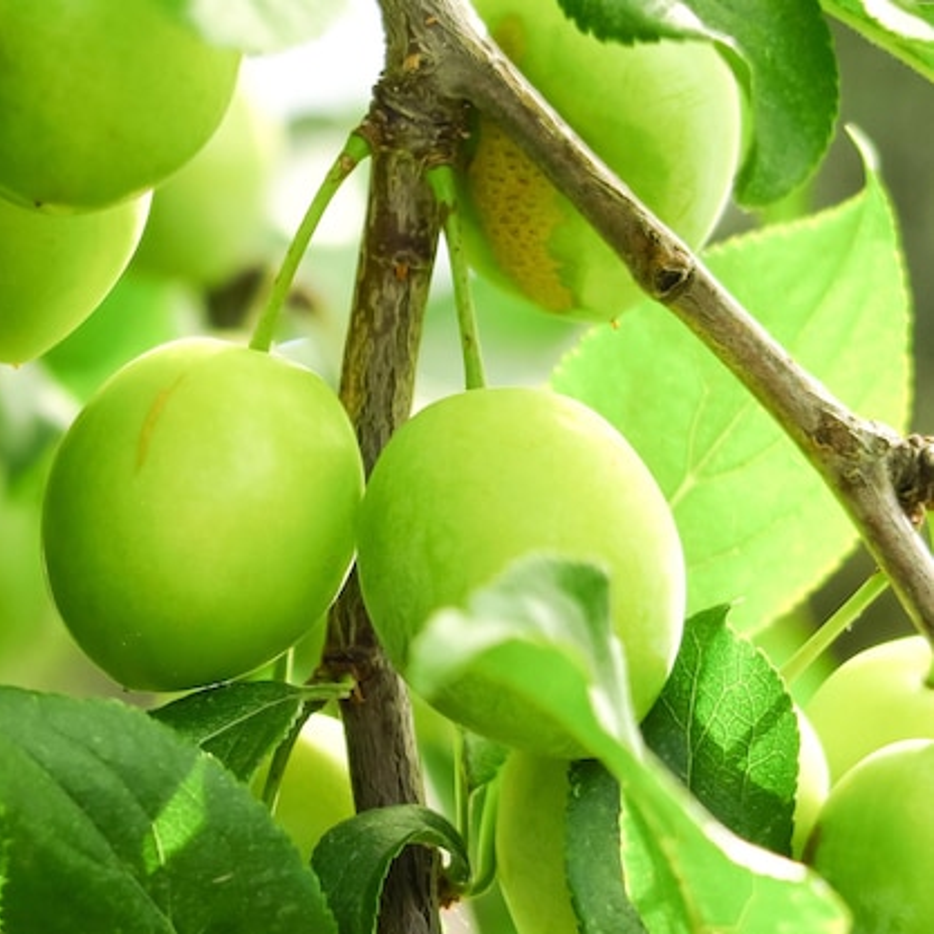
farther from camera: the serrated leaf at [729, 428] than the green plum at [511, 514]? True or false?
True.
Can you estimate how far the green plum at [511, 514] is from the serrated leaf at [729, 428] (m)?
approx 0.070 metres
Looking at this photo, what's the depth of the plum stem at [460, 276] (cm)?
The plum stem at [460, 276] sits about 30.9 centimetres away.
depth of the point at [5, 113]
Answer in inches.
Depth: 10.9 inches.
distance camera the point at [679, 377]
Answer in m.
I'd say 0.340 metres.
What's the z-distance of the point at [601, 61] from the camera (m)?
0.303 metres from the camera.
